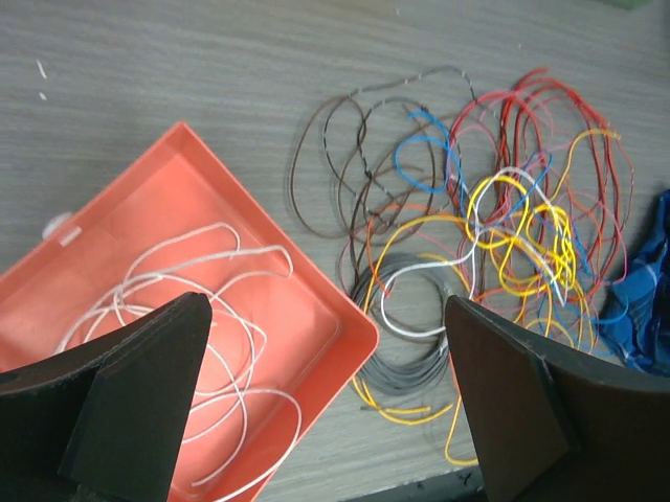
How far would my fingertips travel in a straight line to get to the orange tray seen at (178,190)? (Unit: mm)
197 mm
